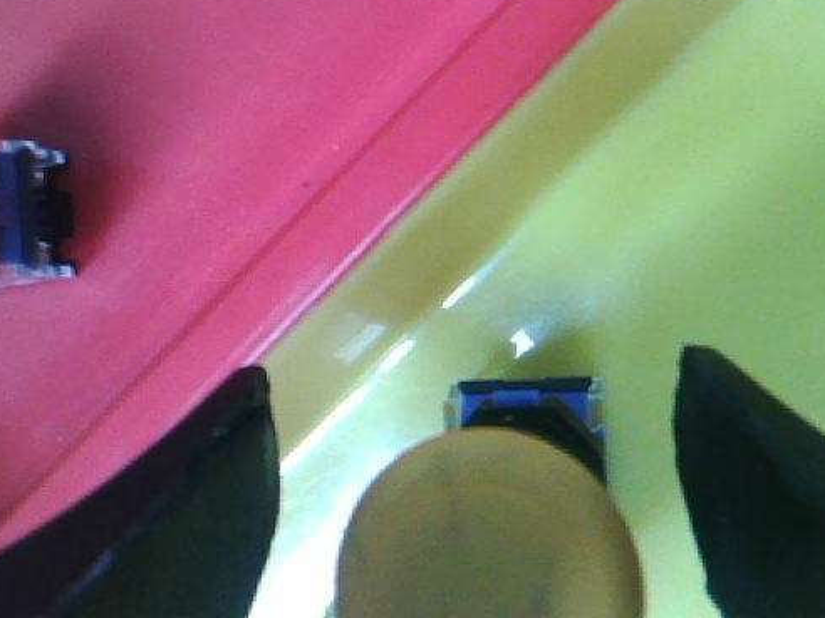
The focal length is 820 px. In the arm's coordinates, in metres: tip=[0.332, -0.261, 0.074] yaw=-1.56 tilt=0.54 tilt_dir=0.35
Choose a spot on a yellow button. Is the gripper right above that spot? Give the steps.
Yellow button: pixel (492, 526)
Going straight down, the gripper lands at: (487, 423)
Error right in the image ~ 0.003 m
Error up in the image ~ -0.010 m
Image right, in the arm's axes = (cos(yaw), sin(yaw)) = (cos(-1.56), sin(-1.56)) = (0.011, -1.000)
Image up, in the arm's axes = (-sin(yaw), cos(yaw)) = (1.000, 0.011)
Move = error right * image right + error up * image up = 0.003 * (0.011, -1.000) + (-0.010) * (1.000, 0.011) = (-0.010, -0.003) m
Goal = tip + move = (0.332, -0.261) + (-0.010, -0.003) = (0.322, -0.264) m
Distance to move = sqrt((-0.010)**2 + (-0.003)**2) = 0.010 m
Lined up (within 0.02 m)? 0.010 < 0.02, so yes
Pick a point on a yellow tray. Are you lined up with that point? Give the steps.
Yellow tray: pixel (807, 149)
Going straight down, the gripper lands at: (487, 423)
Error right in the image ~ 0.056 m
Error up in the image ~ 0.047 m
Image right, in the arm's axes = (cos(yaw), sin(yaw)) = (cos(-1.56), sin(-1.56)) = (0.011, -1.000)
Image up, in the arm's axes = (-sin(yaw), cos(yaw)) = (1.000, 0.011)
Move = error right * image right + error up * image up = 0.056 * (0.011, -1.000) + 0.047 * (1.000, 0.011) = (0.048, -0.055) m
Goal = tip + move = (0.332, -0.261) + (0.048, -0.055) = (0.380, -0.316) m
Distance to move = sqrt(0.048**2 + (-0.055)**2) = 0.073 m
Lined up (within 0.02 m)? 0.073 >= 0.02, so no
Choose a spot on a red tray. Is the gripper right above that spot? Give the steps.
Red tray: pixel (272, 15)
Going straight down, the gripper lands at: (487, 423)
Error right in the image ~ -0.059 m
Error up in the image ~ 0.084 m
Image right, in the arm's axes = (cos(yaw), sin(yaw)) = (cos(-1.56), sin(-1.56)) = (0.011, -1.000)
Image up, in the arm's axes = (-sin(yaw), cos(yaw)) = (1.000, 0.011)
Move = error right * image right + error up * image up = -0.059 * (0.011, -1.000) + 0.084 * (1.000, 0.011) = (0.083, 0.060) m
Goal = tip + move = (0.332, -0.261) + (0.083, 0.060) = (0.415, -0.201) m
Distance to move = sqrt(0.083**2 + 0.060**2) = 0.102 m
Lined up (within 0.02 m)? 0.102 >= 0.02, so no
